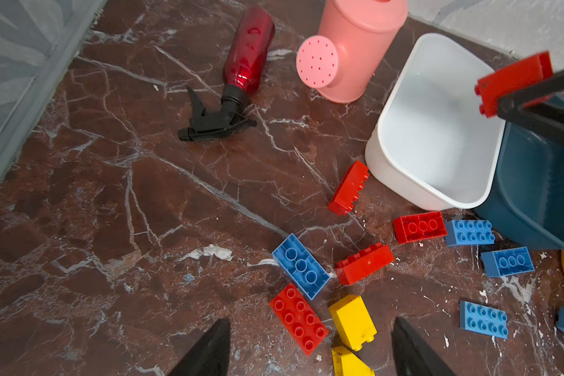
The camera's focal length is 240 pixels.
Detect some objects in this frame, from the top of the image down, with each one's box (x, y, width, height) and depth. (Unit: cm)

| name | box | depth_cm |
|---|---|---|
| red spray bottle | [178, 7, 97, 134] | 29.4 |
| white plastic bin | [365, 33, 140, 177] | 37.7 |
| blue toy brick | [445, 220, 50, 27] | 32.5 |
| blue toy brick | [272, 234, 58, 66] | 26.2 |
| blue toy brick | [481, 247, 54, 30] | 32.3 |
| yellow toy brick | [329, 295, 48, 56] | 24.7 |
| blue toy brick | [460, 300, 49, 39] | 30.4 |

